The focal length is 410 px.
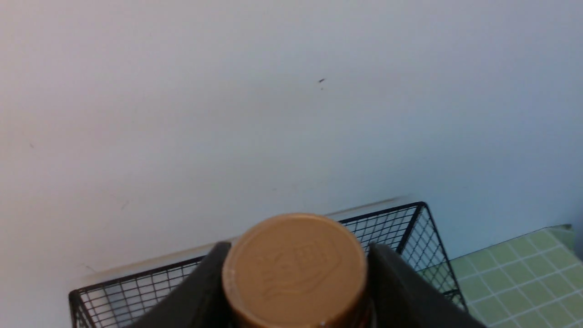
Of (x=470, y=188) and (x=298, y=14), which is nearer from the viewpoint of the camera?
(x=298, y=14)

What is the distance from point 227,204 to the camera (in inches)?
14.31

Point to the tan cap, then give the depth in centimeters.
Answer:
(295, 264), 9.3 centimeters

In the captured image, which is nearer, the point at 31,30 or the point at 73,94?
the point at 31,30

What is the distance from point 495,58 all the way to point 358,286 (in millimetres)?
360

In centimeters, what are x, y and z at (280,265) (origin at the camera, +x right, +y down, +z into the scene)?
(-0.3, 2.2, 9.3)

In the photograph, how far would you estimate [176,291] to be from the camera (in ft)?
0.285

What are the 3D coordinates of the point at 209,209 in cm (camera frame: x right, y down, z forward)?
(-7.3, 3.5, 35.9)

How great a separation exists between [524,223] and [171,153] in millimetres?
666

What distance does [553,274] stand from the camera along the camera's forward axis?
0.726 metres

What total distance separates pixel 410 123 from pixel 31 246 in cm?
33.3

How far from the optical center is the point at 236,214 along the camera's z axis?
379 millimetres

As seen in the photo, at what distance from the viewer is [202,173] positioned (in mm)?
326

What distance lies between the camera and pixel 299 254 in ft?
0.312

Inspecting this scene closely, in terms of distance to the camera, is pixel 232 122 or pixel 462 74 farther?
pixel 462 74

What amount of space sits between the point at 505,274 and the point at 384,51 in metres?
0.565

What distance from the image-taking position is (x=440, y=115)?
404 mm

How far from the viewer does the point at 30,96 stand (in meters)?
0.229
